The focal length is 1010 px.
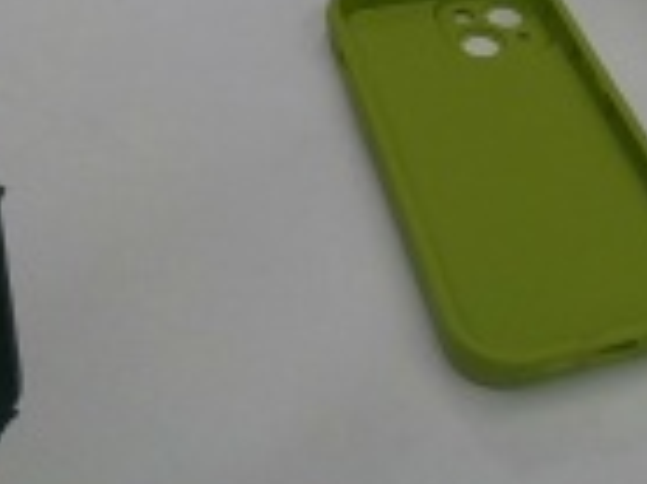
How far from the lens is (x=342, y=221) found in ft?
0.915

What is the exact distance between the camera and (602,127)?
0.966ft

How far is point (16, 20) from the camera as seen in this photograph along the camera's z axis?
338mm

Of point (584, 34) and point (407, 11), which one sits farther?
point (407, 11)

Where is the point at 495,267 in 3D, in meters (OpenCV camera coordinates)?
(0.045, 0.006, 0.264)

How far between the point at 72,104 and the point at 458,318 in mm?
139

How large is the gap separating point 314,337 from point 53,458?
0.215 ft

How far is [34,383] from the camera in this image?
0.249m

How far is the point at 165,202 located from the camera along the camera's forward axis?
285mm

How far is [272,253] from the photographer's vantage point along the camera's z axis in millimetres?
273

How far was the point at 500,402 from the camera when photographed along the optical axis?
24.1 cm

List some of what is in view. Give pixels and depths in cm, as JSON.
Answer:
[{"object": "case", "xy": [528, 165], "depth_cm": 28.7}]

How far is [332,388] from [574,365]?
5.8 centimetres

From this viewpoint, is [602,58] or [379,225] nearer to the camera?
[379,225]

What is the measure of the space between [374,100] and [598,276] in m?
0.088

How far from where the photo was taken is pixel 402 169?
0.938 ft

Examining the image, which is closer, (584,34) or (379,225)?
(379,225)

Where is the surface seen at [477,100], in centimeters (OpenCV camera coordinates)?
(4.7, -4.4, 30.5)
